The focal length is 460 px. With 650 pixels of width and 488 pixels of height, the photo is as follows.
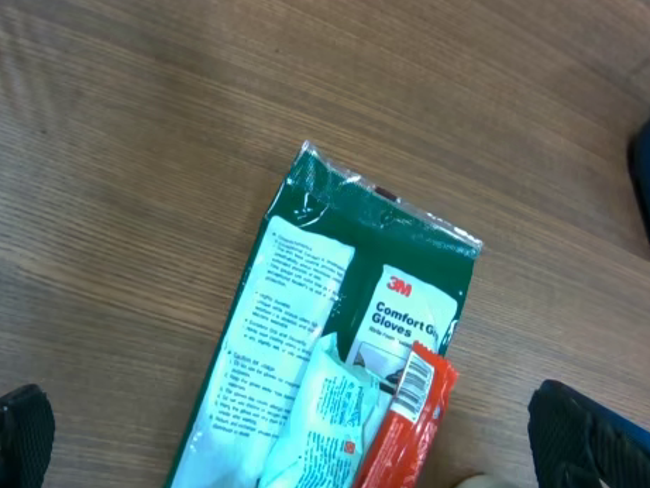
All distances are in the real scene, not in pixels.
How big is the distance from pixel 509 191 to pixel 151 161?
0.245 m

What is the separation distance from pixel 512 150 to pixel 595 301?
0.130 metres

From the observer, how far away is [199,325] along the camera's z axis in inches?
9.37

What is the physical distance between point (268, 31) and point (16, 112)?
0.149m

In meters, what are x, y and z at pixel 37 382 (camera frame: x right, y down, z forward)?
(-0.136, 0.066, 0.205)

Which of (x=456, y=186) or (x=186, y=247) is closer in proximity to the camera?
(x=186, y=247)

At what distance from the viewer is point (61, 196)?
0.723 ft

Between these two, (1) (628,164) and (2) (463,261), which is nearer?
(2) (463,261)

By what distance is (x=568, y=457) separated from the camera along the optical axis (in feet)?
0.270

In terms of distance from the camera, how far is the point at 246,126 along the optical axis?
264mm

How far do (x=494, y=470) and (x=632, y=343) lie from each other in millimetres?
158

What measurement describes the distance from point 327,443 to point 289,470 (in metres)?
0.023

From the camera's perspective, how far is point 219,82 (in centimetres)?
26.1

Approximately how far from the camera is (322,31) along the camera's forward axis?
0.294 m

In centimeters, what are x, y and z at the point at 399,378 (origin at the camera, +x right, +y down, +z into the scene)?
(4.1, 7.5, 25.9)

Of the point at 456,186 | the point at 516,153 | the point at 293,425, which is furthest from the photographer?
the point at 516,153

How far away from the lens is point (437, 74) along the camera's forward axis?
1.072ft

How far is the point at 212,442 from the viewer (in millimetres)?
219

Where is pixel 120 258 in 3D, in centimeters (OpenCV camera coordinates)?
(-10.5, 0.8, 22.7)

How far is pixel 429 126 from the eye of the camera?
1.041 ft

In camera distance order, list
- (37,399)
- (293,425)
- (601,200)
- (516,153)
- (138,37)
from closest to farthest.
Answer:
(37,399) < (293,425) < (138,37) < (516,153) < (601,200)

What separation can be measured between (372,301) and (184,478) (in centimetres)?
13.4

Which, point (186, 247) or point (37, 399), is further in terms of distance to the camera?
point (186, 247)
